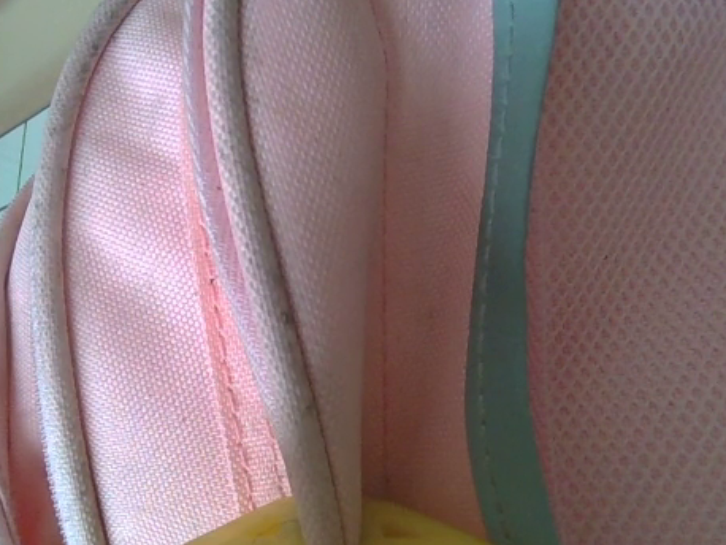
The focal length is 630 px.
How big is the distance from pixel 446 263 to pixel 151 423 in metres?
0.05

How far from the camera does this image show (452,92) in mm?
93

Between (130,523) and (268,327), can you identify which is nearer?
(268,327)

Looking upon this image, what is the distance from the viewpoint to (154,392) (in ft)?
0.31

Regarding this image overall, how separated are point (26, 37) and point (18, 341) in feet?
1.98

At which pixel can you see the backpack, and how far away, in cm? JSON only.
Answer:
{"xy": [289, 235], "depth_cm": 7.7}

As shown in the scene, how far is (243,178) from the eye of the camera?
77mm

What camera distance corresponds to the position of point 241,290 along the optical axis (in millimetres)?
76

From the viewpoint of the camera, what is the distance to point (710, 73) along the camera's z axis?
0.09 m

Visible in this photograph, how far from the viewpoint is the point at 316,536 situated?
0.244 feet

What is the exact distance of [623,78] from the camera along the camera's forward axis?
9.3 centimetres

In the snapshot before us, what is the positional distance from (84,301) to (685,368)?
93 millimetres

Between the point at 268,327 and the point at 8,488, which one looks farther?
the point at 8,488

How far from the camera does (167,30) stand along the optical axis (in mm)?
102

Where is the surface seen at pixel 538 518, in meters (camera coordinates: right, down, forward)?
(0.024, 0.033, 0.084)

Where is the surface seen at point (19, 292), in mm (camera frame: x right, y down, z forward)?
(-63, 4, 110)

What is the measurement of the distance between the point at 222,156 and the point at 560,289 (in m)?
0.05
